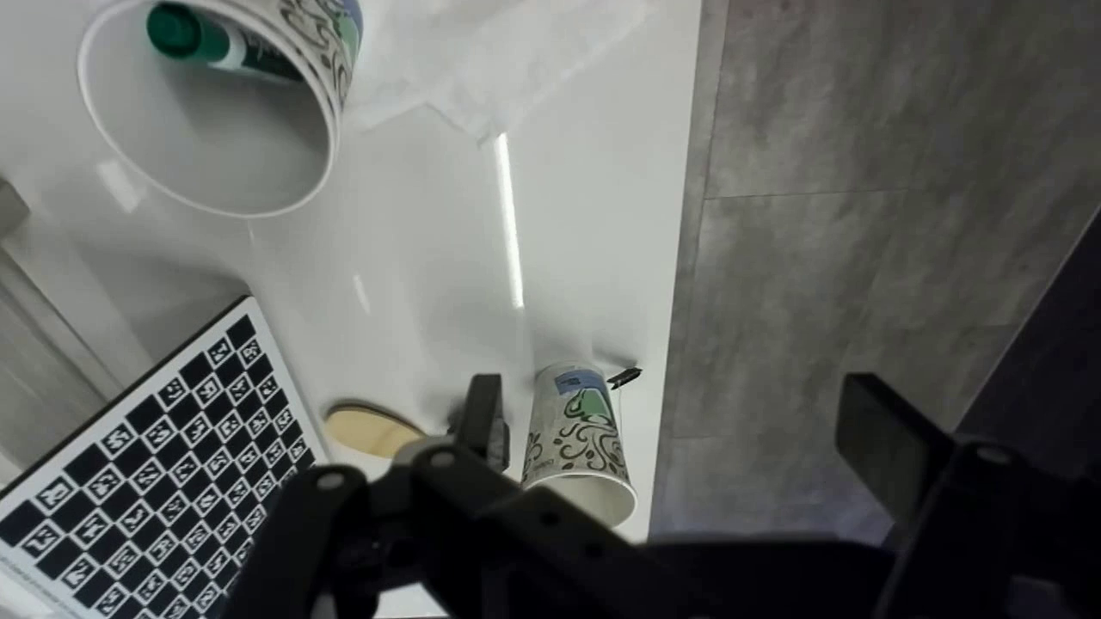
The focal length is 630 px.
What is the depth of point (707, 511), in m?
2.401
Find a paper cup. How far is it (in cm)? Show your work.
Position in the image: (575, 462)
Edge pixels: (525, 461), (619, 436)
Size in pixels = sqrt((619 - 525)^2 + (461 - 436)^2) = 97 px
Physical size ≈ 7.1 cm
Distance = focal length * physical size / size in pixels = 630 * 7.1 / 97 = 46.1 cm
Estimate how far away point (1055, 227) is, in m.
1.502
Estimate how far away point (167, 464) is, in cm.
41.7
